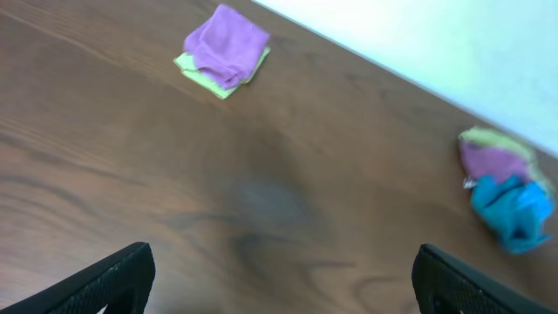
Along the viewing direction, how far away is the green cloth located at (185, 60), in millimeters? 535 mm
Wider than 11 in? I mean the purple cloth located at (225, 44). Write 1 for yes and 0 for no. 0
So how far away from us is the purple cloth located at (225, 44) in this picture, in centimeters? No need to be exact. 53 cm
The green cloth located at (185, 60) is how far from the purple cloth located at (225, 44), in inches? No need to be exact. 3 in
